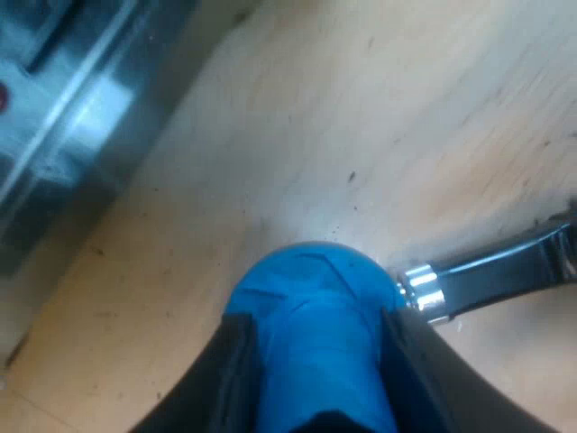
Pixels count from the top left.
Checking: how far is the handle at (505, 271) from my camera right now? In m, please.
approximately 0.214m

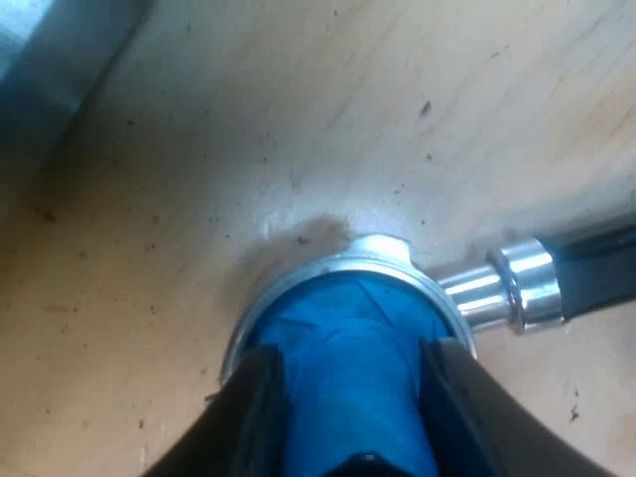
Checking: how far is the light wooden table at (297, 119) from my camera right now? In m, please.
approximately 0.165m

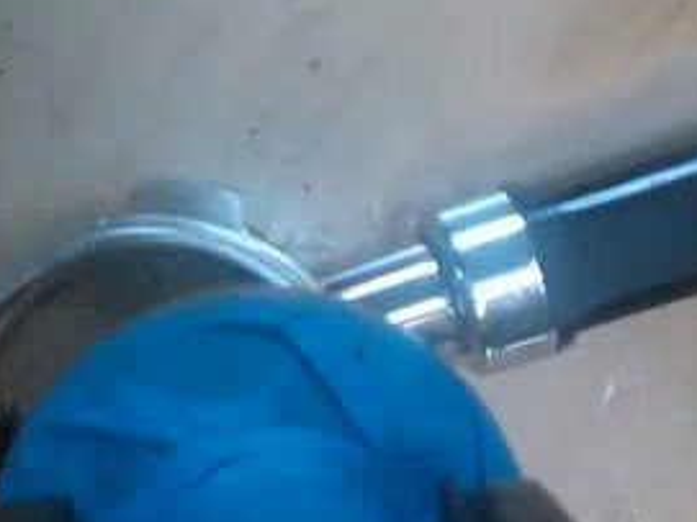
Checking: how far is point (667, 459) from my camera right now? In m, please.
approximately 0.250m

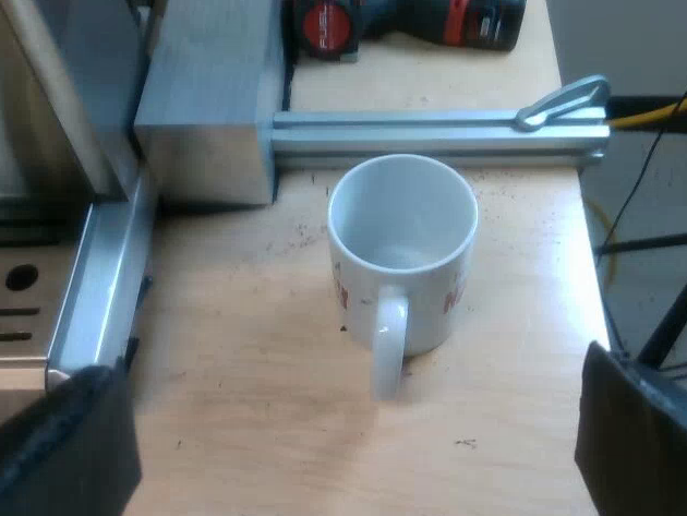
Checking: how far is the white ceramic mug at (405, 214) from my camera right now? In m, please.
approximately 0.410m

